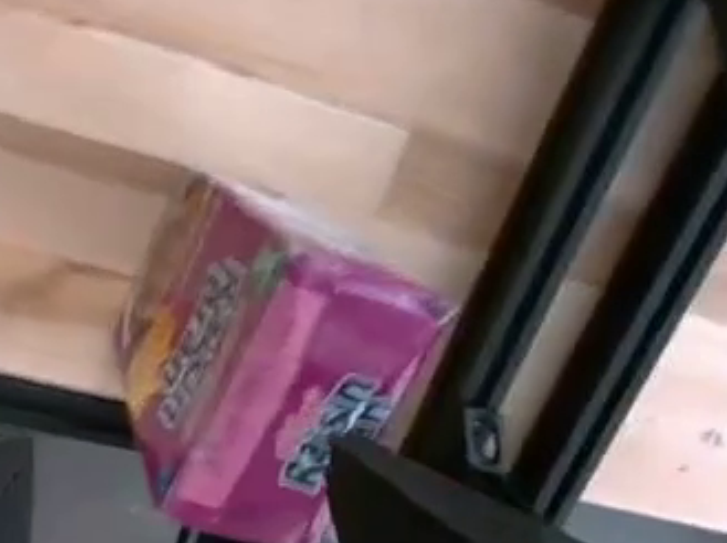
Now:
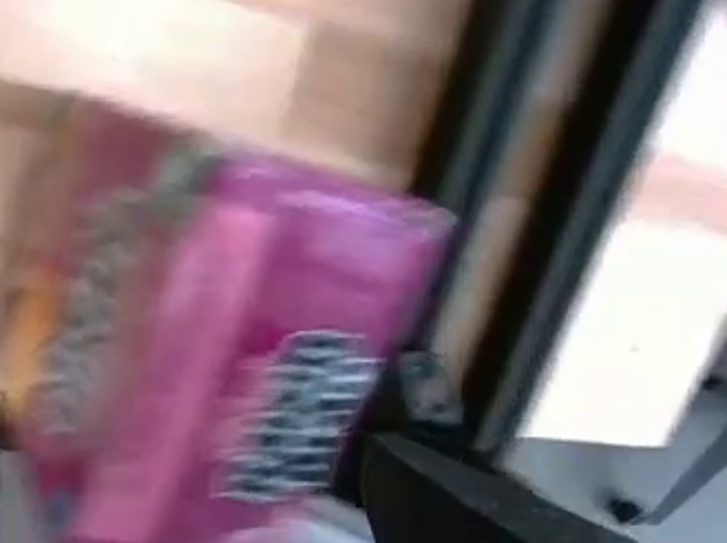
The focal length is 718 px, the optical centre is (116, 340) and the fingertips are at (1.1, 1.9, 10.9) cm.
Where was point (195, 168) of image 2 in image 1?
[282, 261]
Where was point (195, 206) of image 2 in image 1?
[278, 286]
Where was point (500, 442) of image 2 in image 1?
[558, 501]
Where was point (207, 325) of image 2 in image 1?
[278, 365]
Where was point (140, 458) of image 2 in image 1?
[221, 449]
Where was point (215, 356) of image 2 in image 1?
[282, 386]
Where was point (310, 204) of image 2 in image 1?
[359, 292]
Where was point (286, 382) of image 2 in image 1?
[333, 409]
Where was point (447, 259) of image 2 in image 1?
[513, 332]
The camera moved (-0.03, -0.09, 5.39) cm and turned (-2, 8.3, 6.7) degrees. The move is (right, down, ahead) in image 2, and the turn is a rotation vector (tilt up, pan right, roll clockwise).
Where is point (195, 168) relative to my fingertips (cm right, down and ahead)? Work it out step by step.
In image 1: (282, 261)
Lens distortion: small
With the camera's turn undone = (282, 261) rotated by (2, -8.3, -6.7) degrees = (164, 225)
Disparity in y = 225 - 168 = 57 px
Pixels from centre = 225 - 340 = -115 px
Depth = (focal length × move down - pixels from centre × move ahead) / disparity = (718 × (-0.09) - (-115) × 5.39) / 57 = (-64.62 - (-619.85)) / 57 = 555.23 / 57 = 9.7 cm
Right of the camera = (x - centre x) × depth / focal length = (195 - 116) × 9.7 / 718 = 1.1 cm
Down from the camera = (y - centre y) × depth / focal length = (168 - 340) × 9.7 / 718 = -2.3 cm
From the fingertips = (right, down, depth) - fingertips = (1.1, -2.3, 9.7) - (1.1, 1.9, 10.9) = (0.0, -4.2, -1.2) cm
Would closing now pinch that exact spot? no
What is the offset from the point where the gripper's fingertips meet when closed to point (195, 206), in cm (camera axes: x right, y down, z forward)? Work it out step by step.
In image 1: (278, 286)
Lens distortion: small
With the camera's turn undone = (278, 286) rotated by (2, -8.3, -6.7) degrees = (163, 250)
Disparity in y = 250 - 206 = 44 px
Pixels from centre = 250 - 340 = -90 px
Depth = (focal length × move down - pixels from centre × move ahead) / disparity = (718 × (-0.09) - (-90) × 5.39) / 44 = (-64.62 - (-485.1)) / 44 = 420.48 / 44 = 9.6 cm
Right of the camera = (x - centre x) × depth / focal length = (195 - 116) × 9.6 / 718 = 1.1 cm
Down from the camera = (y - centre y) × depth / focal length = (206 - 340) × 9.6 / 718 = -1.8 cm
From the fingertips = (right, down, depth) - fingertips = (1.1, -1.8, 9.6) - (1.1, 1.9, 10.9) = (0.0, -3.7, -1.3) cm
Would closing now pinch that exact spot? no
